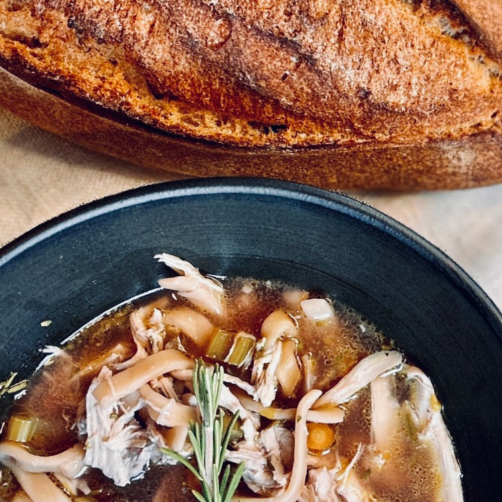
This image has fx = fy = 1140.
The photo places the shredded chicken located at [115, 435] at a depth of 12.4 inches.
